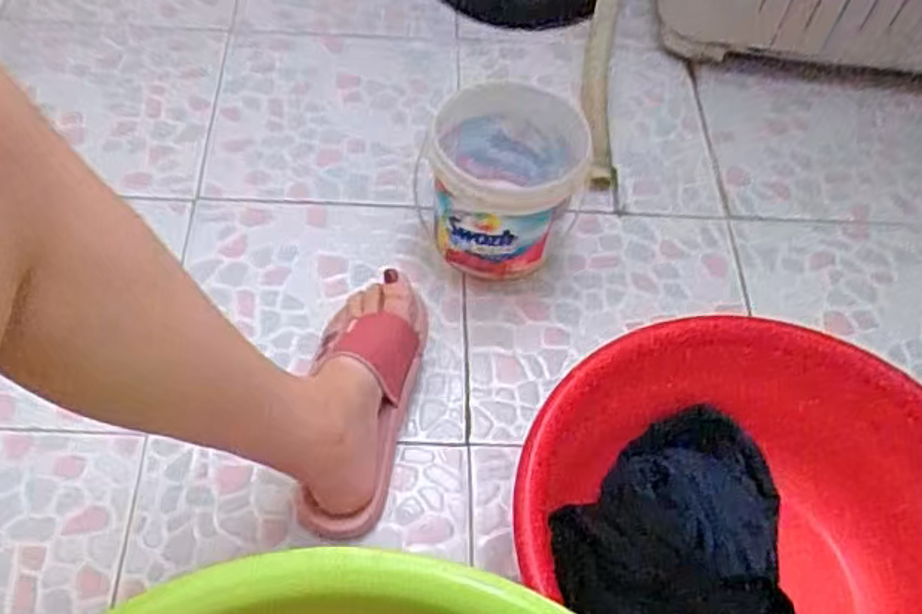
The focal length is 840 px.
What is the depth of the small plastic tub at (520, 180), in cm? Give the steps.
Edge pixels: (510, 81), (510, 278)
Physical size: about 20.1 cm
Size in the image = 278 - 81 = 197 px
Distance = focal length * physical size / size in the image = 840 * 20.1 / 197 = 85.7 cm
